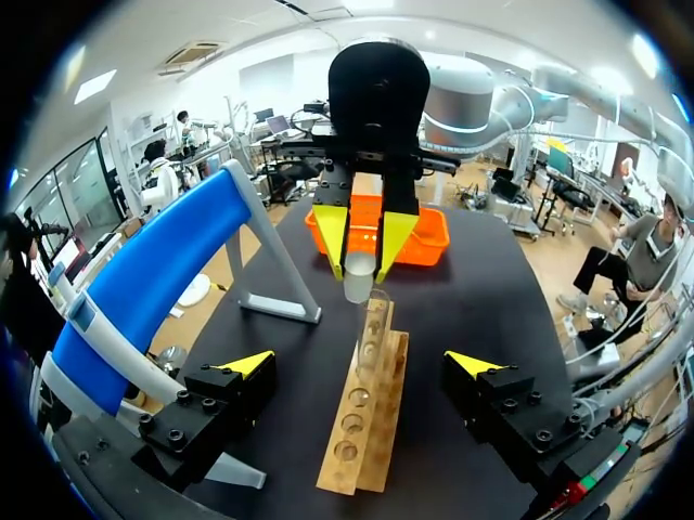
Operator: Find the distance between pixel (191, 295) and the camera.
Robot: 1.41 m
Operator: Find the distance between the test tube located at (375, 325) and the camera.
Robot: 0.28 m
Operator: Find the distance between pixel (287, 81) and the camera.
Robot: 3.78 m
